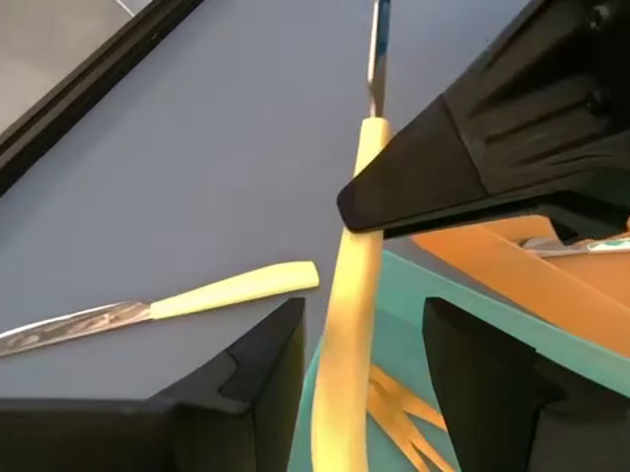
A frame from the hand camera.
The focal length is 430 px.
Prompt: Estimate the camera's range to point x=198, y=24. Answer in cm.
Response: 39.2

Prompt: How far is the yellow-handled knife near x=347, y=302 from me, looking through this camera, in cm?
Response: 11.7

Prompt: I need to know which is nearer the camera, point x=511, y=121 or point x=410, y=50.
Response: point x=511, y=121

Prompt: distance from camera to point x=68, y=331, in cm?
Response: 26.0

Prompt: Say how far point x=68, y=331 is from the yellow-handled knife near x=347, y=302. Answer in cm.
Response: 21.7

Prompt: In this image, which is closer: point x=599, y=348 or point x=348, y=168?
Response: point x=599, y=348

